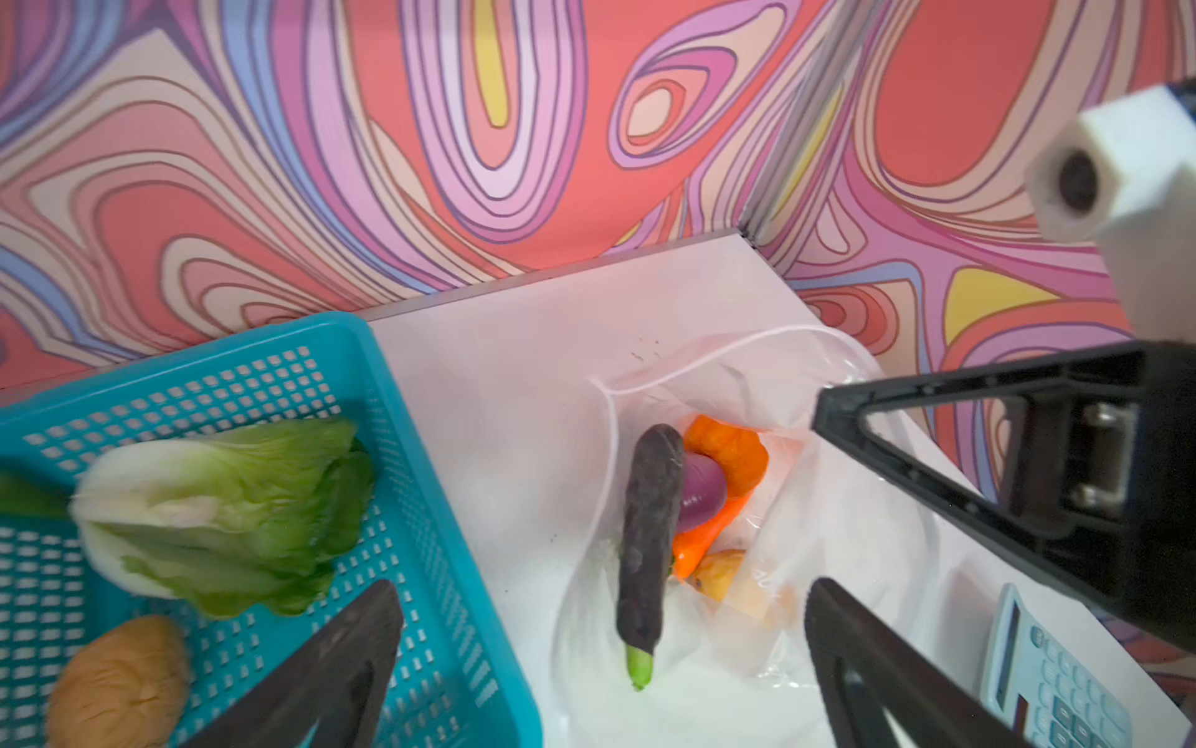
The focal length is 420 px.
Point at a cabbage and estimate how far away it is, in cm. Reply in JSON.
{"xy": [226, 512], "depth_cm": 27.1}
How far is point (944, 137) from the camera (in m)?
0.49
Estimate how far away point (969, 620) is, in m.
0.41
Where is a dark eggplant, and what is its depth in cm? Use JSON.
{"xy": [650, 538], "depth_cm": 27.1}
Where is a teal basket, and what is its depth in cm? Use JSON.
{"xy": [362, 337], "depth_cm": 34.7}
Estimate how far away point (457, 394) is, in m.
0.45
